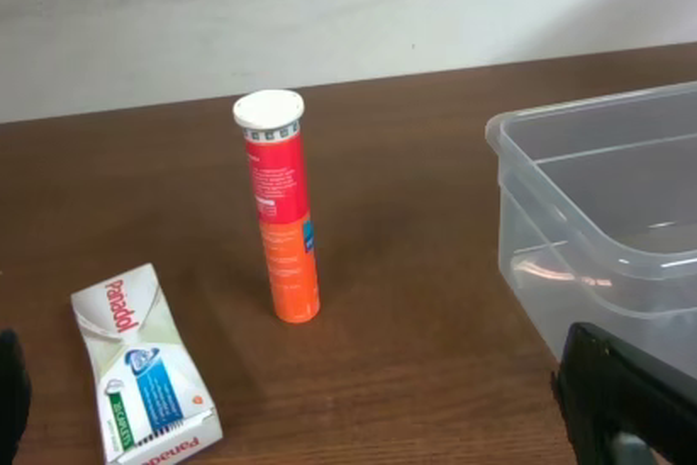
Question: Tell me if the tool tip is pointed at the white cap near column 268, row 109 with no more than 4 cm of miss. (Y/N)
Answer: Y

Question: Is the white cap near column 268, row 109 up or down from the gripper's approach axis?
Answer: down

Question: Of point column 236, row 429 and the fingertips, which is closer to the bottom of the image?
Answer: point column 236, row 429

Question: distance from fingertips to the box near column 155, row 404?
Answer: 18 cm

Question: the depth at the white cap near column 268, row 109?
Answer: 27 cm

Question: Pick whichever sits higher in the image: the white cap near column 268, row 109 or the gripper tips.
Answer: the white cap near column 268, row 109

